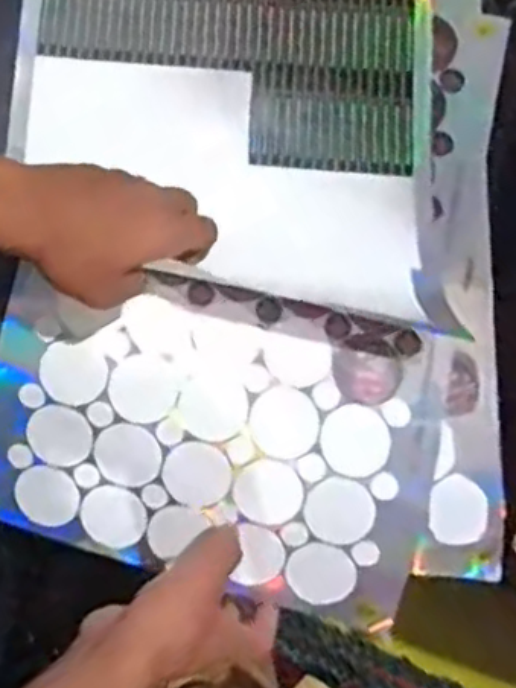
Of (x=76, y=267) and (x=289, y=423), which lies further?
(x=289, y=423)

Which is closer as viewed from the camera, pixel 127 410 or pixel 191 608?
pixel 191 608

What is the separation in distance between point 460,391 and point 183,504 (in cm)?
21.8

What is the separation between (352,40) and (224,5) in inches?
4.18

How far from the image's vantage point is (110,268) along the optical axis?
0.496 m

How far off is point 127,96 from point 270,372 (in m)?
0.236

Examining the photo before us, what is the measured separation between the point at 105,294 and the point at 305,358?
0.620ft

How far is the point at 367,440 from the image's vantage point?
0.654 m

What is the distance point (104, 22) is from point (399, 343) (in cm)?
33.5

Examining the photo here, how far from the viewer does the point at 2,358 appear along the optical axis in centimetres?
62.0

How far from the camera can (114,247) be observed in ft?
1.595

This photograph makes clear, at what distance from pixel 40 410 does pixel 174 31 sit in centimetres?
31.0

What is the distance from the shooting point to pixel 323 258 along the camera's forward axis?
2.089 ft

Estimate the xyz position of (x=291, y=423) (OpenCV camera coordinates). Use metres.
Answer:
(0.022, 0.055, 0.646)

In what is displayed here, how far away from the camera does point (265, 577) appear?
0.670 m

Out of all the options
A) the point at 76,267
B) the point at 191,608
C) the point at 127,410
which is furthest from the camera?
the point at 127,410

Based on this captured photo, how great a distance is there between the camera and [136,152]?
2.103ft

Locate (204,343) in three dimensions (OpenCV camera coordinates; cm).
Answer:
(-4.0, -0.2, 63.6)

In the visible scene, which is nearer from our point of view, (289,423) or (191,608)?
(191,608)

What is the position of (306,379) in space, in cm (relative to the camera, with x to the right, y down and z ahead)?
(3.3, 2.3, 64.8)

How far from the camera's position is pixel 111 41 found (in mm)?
631

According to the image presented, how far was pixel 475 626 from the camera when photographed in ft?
5.009

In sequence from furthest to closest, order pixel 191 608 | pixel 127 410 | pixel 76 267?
pixel 127 410 > pixel 191 608 > pixel 76 267
